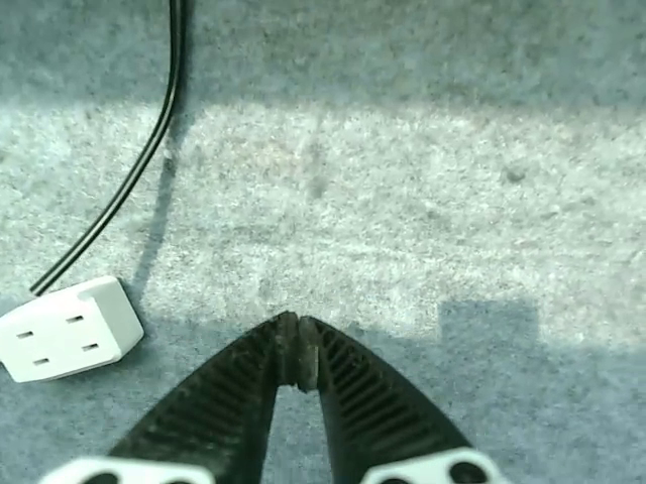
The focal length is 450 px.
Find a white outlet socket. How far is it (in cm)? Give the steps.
Pixel: (66, 327)
Endpoints: (54, 291), (80, 371)
Size in the image = sqrt((80 - 54)^2 + (371 - 291)^2) = 84 px
Real size ≈ 3.1 cm
Distance from the camera = focal length * real size / size in the image = 450 * 3.1 / 84 = 16.6 cm
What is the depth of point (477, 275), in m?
0.174
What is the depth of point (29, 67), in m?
0.167
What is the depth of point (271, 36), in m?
0.160
